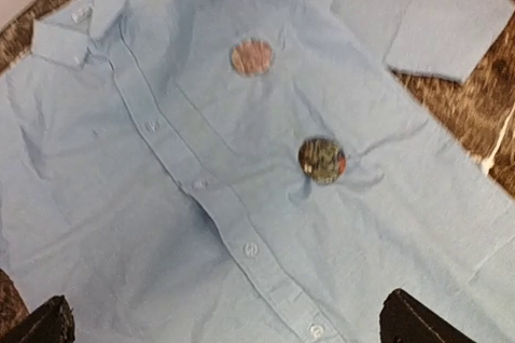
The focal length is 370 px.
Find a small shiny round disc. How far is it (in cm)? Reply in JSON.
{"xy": [321, 156], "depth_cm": 32.6}
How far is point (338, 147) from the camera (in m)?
0.329
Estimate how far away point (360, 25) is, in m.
0.382
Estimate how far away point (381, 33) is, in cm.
37.1
